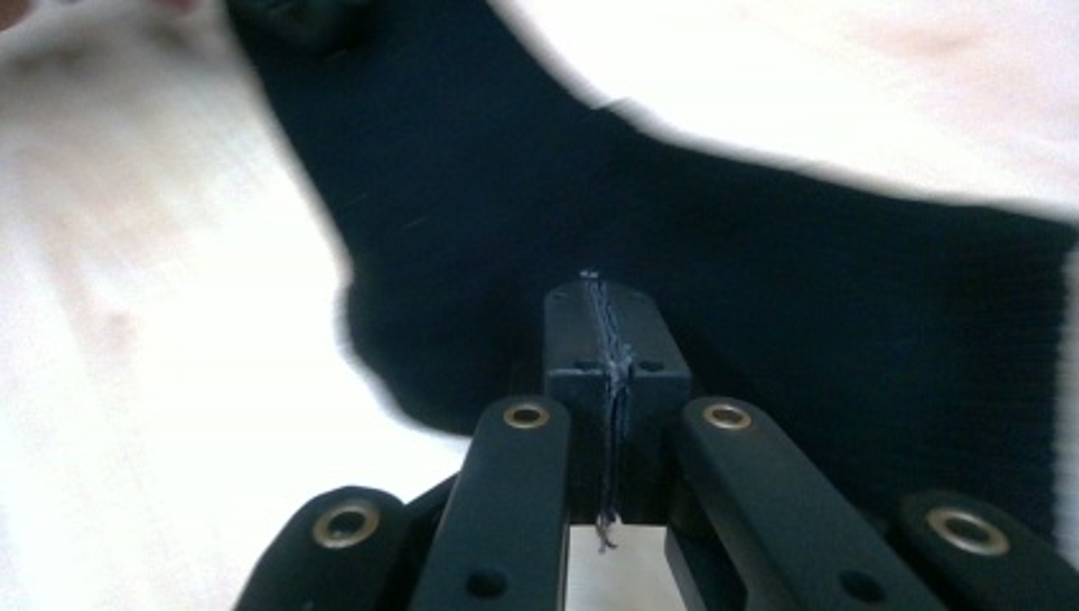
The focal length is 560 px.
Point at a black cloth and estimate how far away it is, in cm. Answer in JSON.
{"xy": [863, 306], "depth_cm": 10.6}
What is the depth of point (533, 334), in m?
0.121
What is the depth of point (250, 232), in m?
0.164
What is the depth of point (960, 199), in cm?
13.0
